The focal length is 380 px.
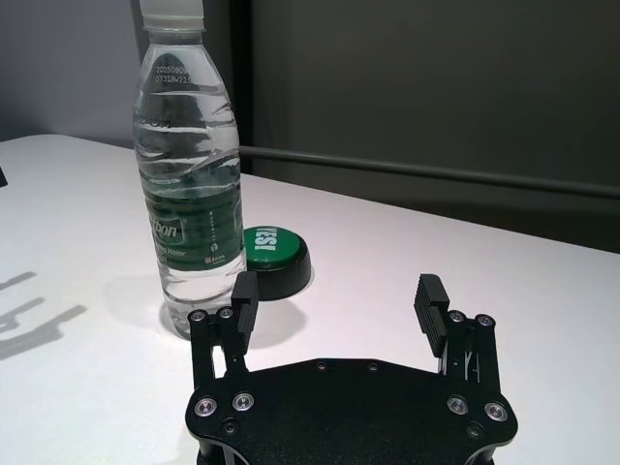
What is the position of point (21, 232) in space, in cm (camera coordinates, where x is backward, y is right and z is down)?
(-39.5, -30.3, -0.5)

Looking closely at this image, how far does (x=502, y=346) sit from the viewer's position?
293 mm

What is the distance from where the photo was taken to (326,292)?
0.334m

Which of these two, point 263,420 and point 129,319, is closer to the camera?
point 263,420

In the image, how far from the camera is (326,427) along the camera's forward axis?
0.314 ft

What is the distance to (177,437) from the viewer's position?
21.6 cm

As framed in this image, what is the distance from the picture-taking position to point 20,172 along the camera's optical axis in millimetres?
529

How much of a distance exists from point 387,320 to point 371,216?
183 mm

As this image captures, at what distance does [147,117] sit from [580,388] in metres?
0.321

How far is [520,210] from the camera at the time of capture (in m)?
0.912

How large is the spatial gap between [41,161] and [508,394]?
0.662 m

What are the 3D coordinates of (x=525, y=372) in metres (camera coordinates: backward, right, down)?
(-0.271, 0.153, 0.097)

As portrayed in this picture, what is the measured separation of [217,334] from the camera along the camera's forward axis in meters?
0.147

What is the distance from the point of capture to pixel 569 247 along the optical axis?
42.2 cm

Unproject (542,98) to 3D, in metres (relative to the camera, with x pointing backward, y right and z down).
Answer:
(-0.782, 0.477, -0.286)

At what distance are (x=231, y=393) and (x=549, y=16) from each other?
898 millimetres

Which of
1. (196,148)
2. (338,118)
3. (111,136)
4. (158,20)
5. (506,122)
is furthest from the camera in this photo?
(338,118)

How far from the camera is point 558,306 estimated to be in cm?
33.5

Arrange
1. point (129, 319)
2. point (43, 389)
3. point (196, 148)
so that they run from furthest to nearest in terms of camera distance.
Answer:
point (129, 319), point (43, 389), point (196, 148)

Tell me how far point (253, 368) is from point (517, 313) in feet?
0.747

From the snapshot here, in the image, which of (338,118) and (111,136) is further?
(338,118)

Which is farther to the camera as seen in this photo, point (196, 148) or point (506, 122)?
point (506, 122)

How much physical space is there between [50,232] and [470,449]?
0.442m
